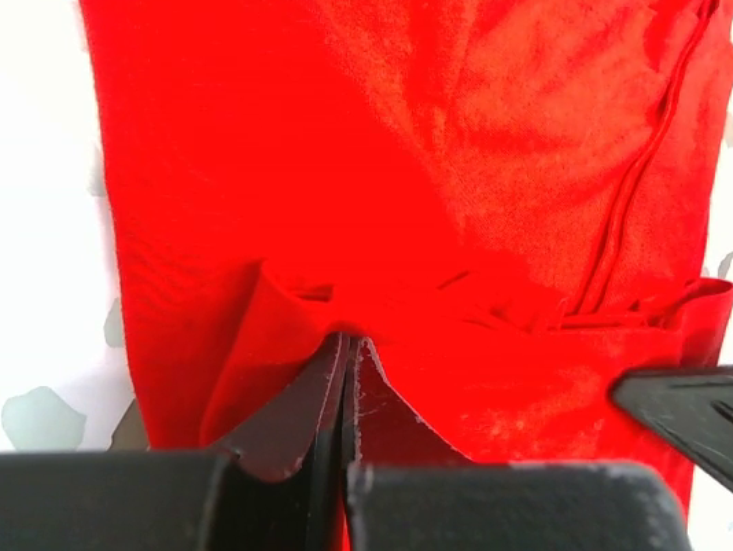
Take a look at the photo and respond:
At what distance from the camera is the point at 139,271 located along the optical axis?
4.75 inches

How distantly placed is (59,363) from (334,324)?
6.3 cm

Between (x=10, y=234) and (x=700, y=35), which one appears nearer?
(x=10, y=234)

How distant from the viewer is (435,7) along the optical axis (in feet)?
0.478

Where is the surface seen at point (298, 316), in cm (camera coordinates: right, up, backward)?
(-1.7, -1.0, -13.2)

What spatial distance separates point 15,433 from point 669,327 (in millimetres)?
236

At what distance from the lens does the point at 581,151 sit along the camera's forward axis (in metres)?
0.187

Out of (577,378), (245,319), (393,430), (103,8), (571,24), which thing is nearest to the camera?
(393,430)

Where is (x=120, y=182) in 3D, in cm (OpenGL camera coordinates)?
(-5.3, 2.0, -11.6)

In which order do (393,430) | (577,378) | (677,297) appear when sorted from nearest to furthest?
(393,430)
(577,378)
(677,297)

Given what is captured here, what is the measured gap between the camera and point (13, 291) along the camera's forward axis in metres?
0.111

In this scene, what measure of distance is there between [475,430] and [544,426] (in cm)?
3.5

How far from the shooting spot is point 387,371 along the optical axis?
0.155 metres

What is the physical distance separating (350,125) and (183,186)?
0.146 ft

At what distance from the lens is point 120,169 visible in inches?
4.54

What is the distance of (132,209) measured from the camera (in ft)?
0.387

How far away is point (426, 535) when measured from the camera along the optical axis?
0.102 ft

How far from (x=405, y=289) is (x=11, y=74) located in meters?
0.105

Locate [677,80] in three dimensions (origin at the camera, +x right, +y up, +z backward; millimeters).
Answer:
(125, 78, -208)

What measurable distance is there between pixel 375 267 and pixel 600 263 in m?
0.101

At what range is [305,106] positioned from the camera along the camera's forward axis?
0.132m

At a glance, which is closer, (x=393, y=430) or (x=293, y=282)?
(x=393, y=430)

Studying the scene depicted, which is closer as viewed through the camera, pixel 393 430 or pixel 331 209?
pixel 393 430
